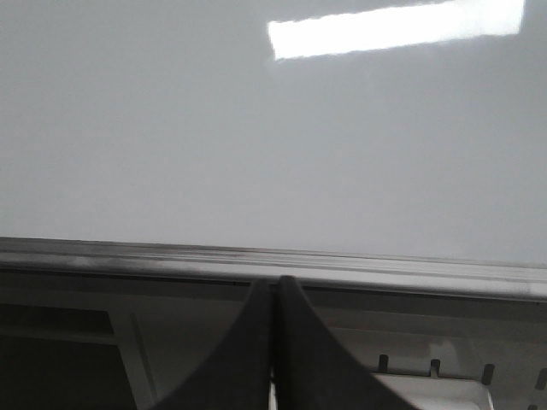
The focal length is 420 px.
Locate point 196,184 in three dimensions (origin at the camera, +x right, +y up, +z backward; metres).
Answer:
(-0.054, 0.007, -0.281)

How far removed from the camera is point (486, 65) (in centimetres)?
25.7

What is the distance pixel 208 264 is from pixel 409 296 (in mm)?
125

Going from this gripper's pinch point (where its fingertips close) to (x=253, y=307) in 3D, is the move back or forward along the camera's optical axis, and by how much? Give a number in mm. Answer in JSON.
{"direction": "back", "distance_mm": 22}

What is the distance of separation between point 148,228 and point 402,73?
0.640 ft

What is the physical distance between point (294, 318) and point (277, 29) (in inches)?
9.51

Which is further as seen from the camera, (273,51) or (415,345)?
(415,345)

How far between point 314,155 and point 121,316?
21.7cm

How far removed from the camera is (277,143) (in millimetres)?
276

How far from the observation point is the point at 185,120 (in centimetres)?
29.0

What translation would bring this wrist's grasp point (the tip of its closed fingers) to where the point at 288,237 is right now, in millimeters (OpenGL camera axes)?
(7, 5, -149)

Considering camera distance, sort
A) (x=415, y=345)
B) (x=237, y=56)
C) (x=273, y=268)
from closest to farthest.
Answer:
(x=273, y=268), (x=237, y=56), (x=415, y=345)

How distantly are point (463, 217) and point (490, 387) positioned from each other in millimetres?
175

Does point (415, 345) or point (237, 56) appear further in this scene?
point (415, 345)

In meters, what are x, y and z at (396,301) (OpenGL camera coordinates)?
(0.072, -0.064, -0.255)

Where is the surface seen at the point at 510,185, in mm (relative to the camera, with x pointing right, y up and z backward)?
(136, 6, -246)

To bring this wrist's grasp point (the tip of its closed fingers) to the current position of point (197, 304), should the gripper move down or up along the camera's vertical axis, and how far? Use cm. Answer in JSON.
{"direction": "down", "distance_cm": 5.5}

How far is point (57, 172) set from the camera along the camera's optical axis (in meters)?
0.30

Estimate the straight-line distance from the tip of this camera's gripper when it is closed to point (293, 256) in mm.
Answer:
146

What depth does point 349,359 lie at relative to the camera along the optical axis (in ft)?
0.25

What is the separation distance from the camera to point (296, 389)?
0.218 feet

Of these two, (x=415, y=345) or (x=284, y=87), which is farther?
(x=415, y=345)

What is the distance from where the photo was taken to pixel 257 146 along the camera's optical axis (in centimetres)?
27.8

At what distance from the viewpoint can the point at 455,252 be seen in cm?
24.7

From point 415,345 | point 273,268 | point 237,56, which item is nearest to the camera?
point 273,268

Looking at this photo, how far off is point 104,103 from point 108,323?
189 mm

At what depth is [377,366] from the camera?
1.137 ft
